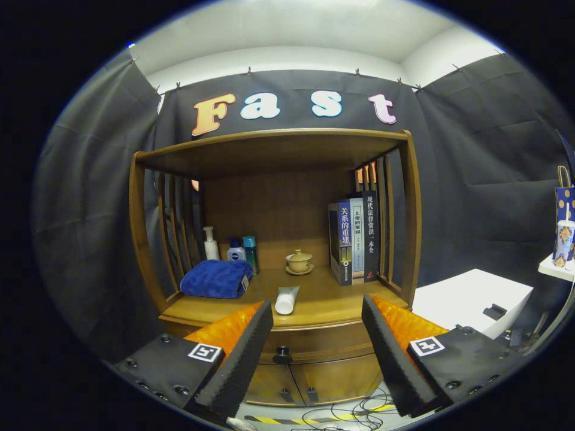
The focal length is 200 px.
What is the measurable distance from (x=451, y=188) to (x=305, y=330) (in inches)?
51.56

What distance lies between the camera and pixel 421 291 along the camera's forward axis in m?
0.570

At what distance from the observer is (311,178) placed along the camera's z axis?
27.57 inches

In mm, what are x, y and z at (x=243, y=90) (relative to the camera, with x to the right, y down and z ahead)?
(-373, -1077, 1157)

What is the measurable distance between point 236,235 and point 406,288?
0.580m

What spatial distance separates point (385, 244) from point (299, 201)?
0.352m

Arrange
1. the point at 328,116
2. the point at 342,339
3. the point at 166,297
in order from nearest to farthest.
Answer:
the point at 342,339
the point at 166,297
the point at 328,116

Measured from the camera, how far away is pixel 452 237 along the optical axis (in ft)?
3.078

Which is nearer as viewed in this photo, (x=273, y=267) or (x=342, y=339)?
(x=342, y=339)

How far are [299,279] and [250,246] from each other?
7.85 inches

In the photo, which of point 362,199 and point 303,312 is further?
point 362,199

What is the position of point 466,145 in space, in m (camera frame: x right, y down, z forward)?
(1.159, -0.571, 0.810)

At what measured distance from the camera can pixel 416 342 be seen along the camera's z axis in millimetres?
55

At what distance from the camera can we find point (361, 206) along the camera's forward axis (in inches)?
19.05

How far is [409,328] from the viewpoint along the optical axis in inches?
2.91

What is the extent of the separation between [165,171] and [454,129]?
166.1 cm

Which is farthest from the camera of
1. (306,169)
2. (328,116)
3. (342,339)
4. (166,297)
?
(328,116)

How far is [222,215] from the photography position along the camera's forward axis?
2.305 feet

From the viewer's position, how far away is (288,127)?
1160mm

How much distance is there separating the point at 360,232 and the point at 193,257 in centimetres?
51.4

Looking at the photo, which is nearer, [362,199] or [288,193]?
[362,199]

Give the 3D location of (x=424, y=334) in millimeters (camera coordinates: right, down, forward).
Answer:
(68, 71, 64)

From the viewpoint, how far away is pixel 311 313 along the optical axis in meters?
0.364
